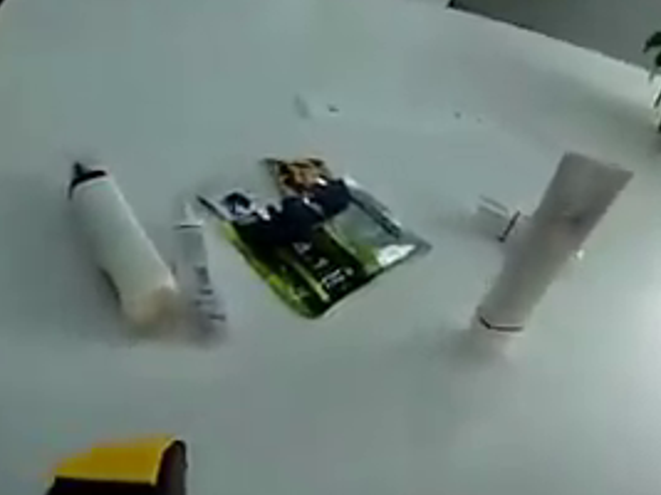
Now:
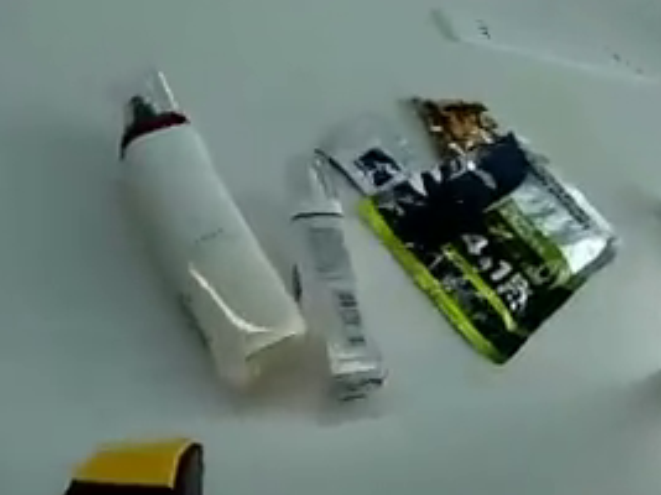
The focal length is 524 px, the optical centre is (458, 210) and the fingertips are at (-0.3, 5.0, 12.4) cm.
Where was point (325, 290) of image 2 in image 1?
[189, 269]
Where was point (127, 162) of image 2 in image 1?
[73, 199]
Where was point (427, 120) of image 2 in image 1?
[276, 173]
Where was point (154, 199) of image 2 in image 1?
[89, 216]
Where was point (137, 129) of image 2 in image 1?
[78, 180]
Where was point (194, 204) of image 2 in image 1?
[112, 217]
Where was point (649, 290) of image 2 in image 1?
[452, 276]
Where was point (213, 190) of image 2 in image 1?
[125, 215]
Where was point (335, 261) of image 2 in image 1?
[196, 252]
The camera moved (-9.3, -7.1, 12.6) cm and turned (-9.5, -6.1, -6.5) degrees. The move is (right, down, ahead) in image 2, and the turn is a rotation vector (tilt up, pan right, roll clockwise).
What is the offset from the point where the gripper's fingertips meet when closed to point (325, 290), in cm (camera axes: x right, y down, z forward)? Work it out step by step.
Same point in image 1: (189, 269)
Lens distortion: significant, but it mostly cancels in the depth
Without the rotation = (189, 269) rotated by (9.5, 6.1, 6.5) degrees = (256, 155)
Shift in y = 155 - 290 = -135 px
Pixels from centre = 155 - 210 = -55 px
Depth = (focal length * move down - pixels from centre * move ahead) / shift = (524 * (-7.1) - (-55) * 12.6) / (-135) = (-3720.4 - (-693)) / (-135) = -3027.4 / (-135) = 22.4 cm
Right of the camera: about -5.9 cm
Down from the camera: about 3.5 cm
Offset = (right, down, depth) - fingertips = (-5.9, 3.5, 22.4) - (-0.3, 5.0, 12.4) = (-5.6, -1.5, 10.0) cm
Between the fingers? no
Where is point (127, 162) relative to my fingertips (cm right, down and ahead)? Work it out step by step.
Same point in image 1: (73, 199)
Lens distortion: too large to triangulate
Depth: about 21.4 cm
Right of the camera: about -15.9 cm
Down from the camera: about -2.3 cm
Offset = (right, down, depth) - fingertips = (-15.9, -2.3, 21.4) - (-0.3, 5.0, 12.4) = (-15.6, -7.3, 9.0) cm
Between the fingers? no
